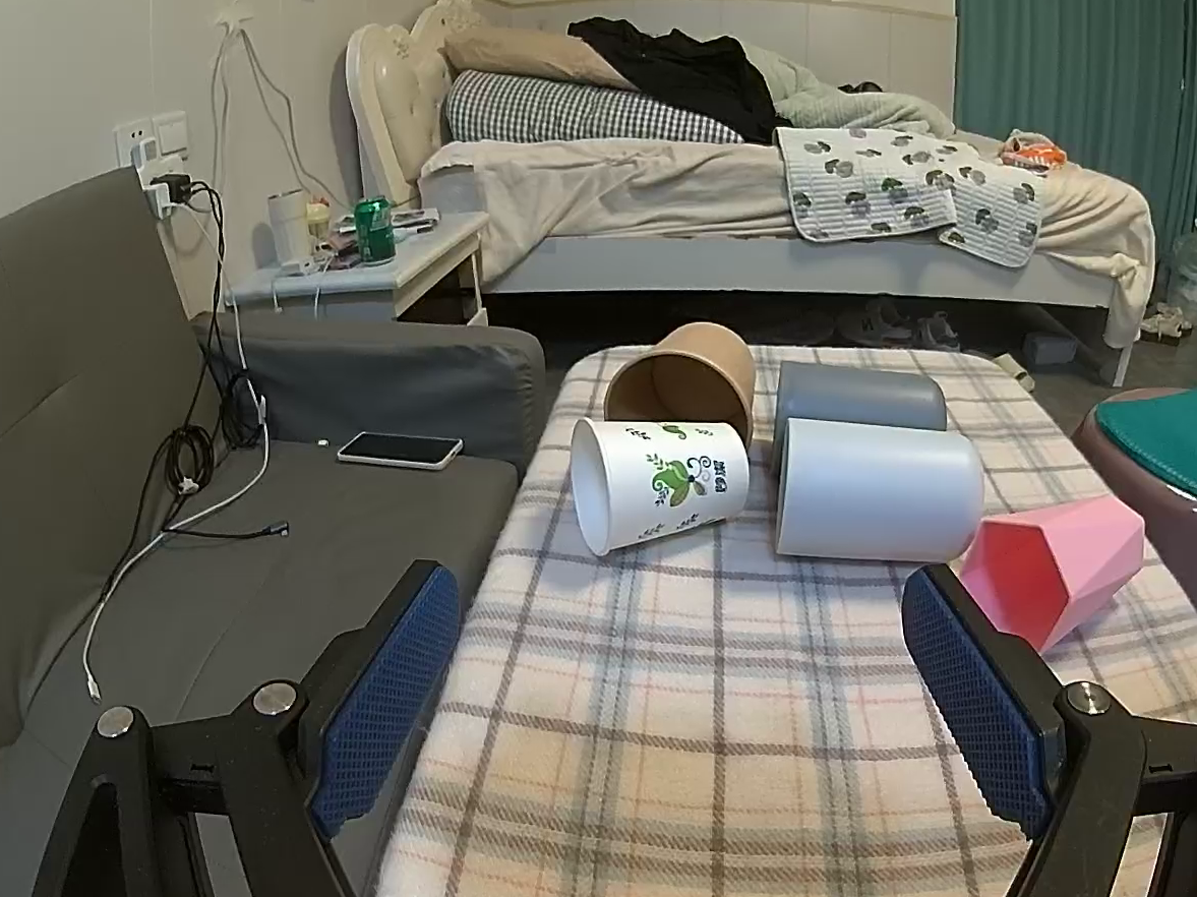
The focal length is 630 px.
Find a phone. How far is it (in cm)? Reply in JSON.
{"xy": [376, 450], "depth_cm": 75.4}
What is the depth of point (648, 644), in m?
0.272
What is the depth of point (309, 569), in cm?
56.0
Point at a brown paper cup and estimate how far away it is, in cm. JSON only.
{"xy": [699, 371], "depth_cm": 37.4}
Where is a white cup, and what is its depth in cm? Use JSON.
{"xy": [642, 477], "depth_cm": 29.9}
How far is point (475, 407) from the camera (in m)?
0.768
